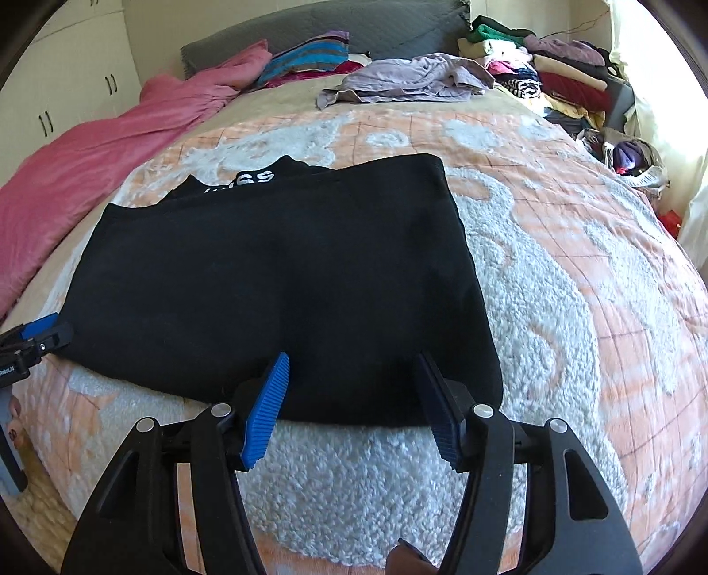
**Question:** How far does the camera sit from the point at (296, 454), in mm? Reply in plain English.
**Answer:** In camera coordinates, the point at (296, 454) has a depth of 107 mm.

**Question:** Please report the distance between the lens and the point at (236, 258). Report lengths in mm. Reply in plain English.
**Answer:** Measured from the camera, the point at (236, 258) is 163 mm away.

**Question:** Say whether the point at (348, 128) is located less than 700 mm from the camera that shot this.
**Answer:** Yes

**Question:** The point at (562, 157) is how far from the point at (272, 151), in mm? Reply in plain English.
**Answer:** The straight-line distance between the point at (272, 151) and the point at (562, 157) is 455 mm.

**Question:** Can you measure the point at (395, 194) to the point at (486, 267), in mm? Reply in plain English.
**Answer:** The actual distance between the point at (395, 194) and the point at (486, 267) is close to 83 mm.

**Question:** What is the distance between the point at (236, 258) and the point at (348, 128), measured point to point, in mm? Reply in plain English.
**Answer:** A string stretched from the point at (236, 258) to the point at (348, 128) would measure 332 mm.

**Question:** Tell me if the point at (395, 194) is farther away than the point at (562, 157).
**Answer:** No

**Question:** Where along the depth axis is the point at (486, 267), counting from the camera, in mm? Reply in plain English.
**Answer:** In camera coordinates, the point at (486, 267) has a depth of 167 mm.

